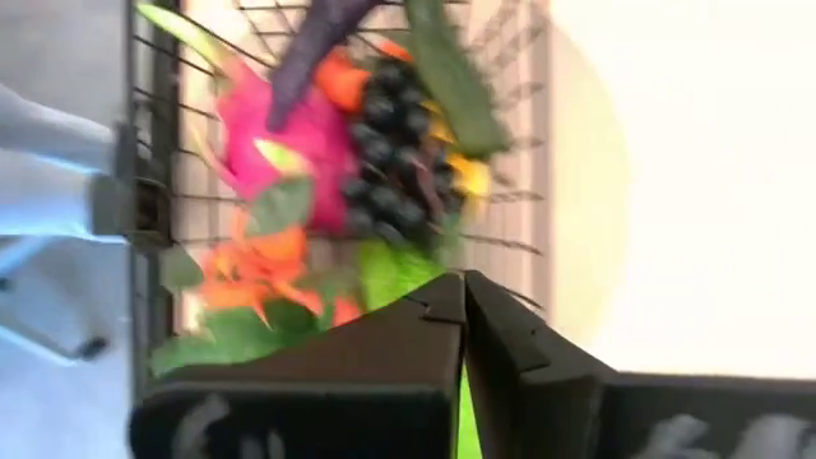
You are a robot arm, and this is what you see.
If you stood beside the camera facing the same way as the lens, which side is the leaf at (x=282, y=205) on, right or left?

Left

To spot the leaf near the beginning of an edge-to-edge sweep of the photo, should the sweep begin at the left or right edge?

Left

